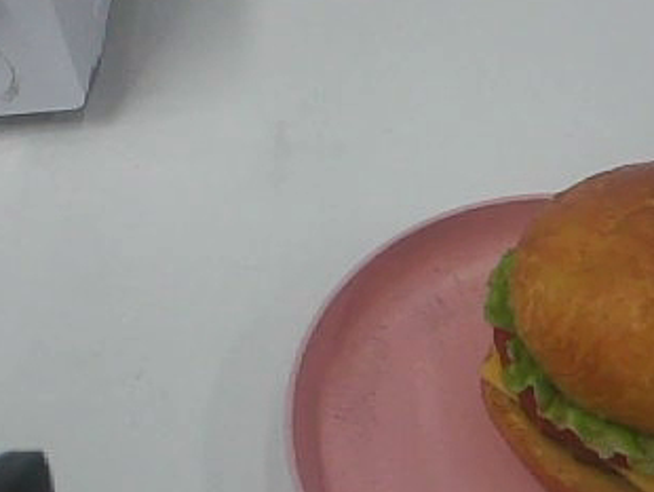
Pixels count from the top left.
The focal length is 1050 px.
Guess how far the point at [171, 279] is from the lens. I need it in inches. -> 18.6 inches.
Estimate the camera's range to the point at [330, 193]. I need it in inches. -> 19.7 inches.
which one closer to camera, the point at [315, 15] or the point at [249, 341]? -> The point at [249, 341].
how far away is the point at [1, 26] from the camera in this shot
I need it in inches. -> 19.3 inches.
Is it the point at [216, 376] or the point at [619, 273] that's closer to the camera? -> The point at [619, 273].
